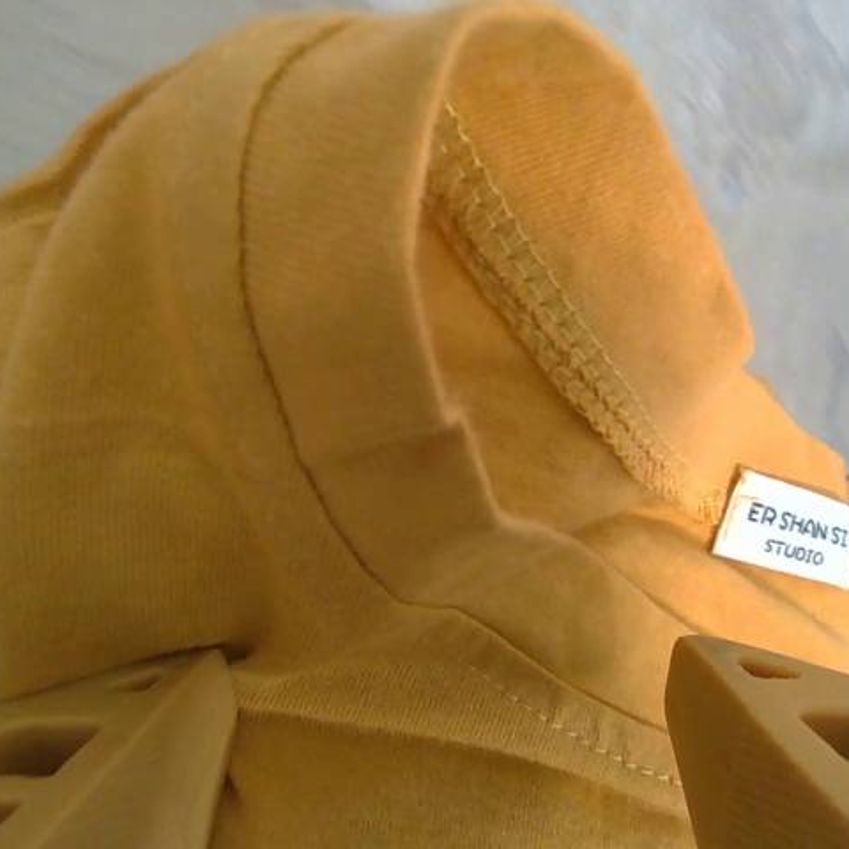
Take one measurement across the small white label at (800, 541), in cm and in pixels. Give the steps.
Real size: about 1.7 cm
Edge pixels: (790, 573), (816, 492)
Apparent size = sqrt((816 - 790)^2 + (573 - 492)^2) = 85 px
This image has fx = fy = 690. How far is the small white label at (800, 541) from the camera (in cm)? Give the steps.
Depth = focal length * real size / apparent size = 690 * 1.7 / 85 = 13.8 cm
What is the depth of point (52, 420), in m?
0.070
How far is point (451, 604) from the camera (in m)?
0.086
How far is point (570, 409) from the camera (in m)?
0.092
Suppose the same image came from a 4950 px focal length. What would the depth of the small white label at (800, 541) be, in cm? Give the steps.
Depth = focal length * real size / apparent size = 4950 * 1.7 / 85 = 99.0 cm
